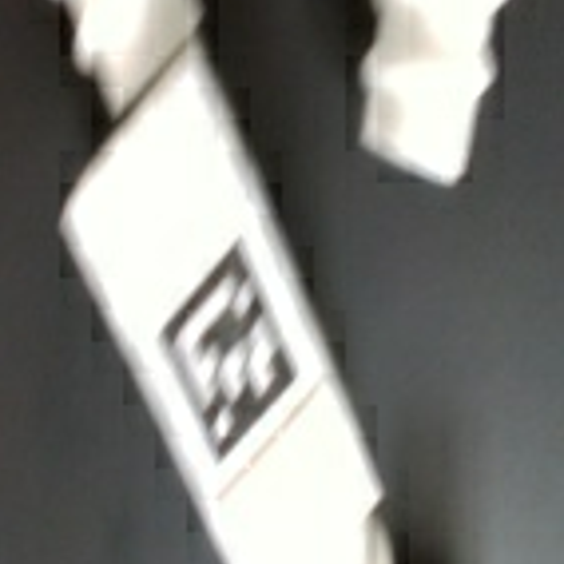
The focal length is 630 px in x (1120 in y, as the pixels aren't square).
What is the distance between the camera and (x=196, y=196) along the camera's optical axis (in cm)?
11.4

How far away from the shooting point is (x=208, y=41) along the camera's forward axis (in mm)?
138

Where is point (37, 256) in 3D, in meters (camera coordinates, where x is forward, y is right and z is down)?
(0.141, -0.056, -0.003)

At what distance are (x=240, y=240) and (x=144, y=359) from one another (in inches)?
0.87

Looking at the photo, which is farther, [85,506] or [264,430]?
[85,506]

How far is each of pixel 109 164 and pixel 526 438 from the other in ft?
0.36

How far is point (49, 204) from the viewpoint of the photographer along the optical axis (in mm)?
140

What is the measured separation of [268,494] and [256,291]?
23mm

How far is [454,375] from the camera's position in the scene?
0.515 ft

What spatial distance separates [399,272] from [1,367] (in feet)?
0.31

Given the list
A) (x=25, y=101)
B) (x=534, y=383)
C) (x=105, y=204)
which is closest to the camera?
(x=105, y=204)

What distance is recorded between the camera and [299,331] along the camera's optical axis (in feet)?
0.39

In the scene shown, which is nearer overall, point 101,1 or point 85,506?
point 101,1

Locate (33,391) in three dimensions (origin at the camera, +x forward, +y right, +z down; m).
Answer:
(0.146, -0.059, 0.015)

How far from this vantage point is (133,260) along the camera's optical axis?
0.11m

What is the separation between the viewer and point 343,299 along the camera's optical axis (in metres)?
0.15

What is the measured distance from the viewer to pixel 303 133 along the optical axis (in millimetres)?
144

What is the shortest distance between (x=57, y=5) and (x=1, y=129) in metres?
0.02

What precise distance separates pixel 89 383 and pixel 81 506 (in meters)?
0.02

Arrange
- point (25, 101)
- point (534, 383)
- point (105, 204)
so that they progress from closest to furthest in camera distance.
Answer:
point (105, 204), point (25, 101), point (534, 383)

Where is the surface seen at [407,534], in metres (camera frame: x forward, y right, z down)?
(0.162, 0.032, 0.037)

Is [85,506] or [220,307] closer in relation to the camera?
[220,307]

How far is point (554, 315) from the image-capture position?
0.16m
